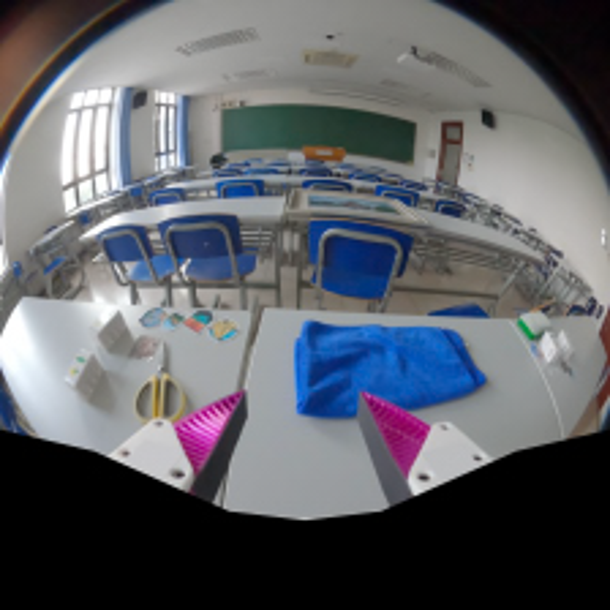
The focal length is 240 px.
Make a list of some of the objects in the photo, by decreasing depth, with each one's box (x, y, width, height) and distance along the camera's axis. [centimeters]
- green chalkboard: [223, 103, 194, 60], 512.5 cm
- brown door: [436, 123, 27, 62], 422.9 cm
- blue chair: [436, 199, 30, 19], 167.7 cm
- blue chair: [376, 185, 43, 22], 167.3 cm
- blue chair: [215, 180, 49, 19], 164.3 cm
- blue chair: [147, 188, 38, 19], 152.3 cm
- blue chair: [428, 302, 62, 17], 100.1 cm
- blue chair: [158, 215, 98, 93], 92.9 cm
- blue chair: [98, 226, 76, 82], 89.8 cm
- blue chair: [308, 221, 106, 89], 85.9 cm
- colorful sticker: [207, 319, 33, 24], 38.4 cm
- blue towel: [294, 321, 193, 96], 31.5 cm
- yellow handled scissors: [136, 340, 49, 82], 27.6 cm

